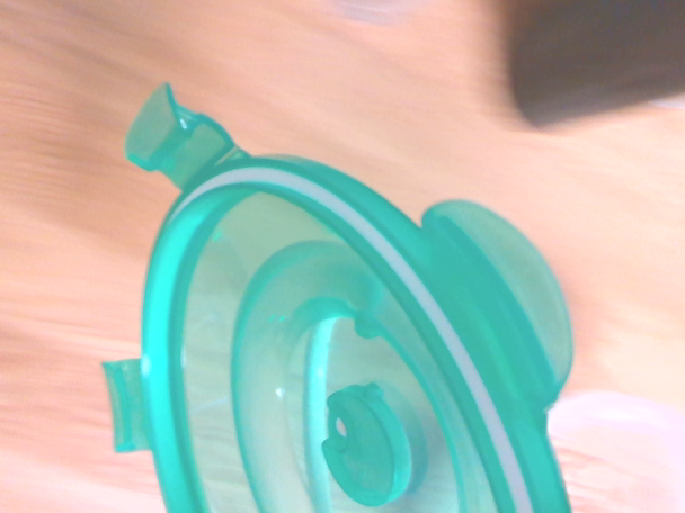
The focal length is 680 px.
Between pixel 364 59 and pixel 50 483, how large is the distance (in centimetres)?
27.2

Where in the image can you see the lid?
[349, 403]

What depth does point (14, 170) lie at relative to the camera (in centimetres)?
32.5

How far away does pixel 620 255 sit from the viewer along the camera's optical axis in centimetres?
44.7

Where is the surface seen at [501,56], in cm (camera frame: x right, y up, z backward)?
(9.6, 12.1, -41.3)

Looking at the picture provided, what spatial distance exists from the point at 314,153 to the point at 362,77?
0.171 ft

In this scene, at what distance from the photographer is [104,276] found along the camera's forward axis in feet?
1.11

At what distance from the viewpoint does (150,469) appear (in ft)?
1.15

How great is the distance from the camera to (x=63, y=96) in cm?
33.2

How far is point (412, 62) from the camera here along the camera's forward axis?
1.290 ft

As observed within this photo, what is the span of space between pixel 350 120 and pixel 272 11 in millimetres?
71

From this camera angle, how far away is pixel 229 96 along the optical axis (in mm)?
358

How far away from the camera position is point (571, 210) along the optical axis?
433 mm

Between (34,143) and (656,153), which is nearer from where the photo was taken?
(34,143)

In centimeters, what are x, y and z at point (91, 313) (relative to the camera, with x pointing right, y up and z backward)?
(-12.3, -2.8, -33.8)

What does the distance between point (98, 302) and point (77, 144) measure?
77 millimetres
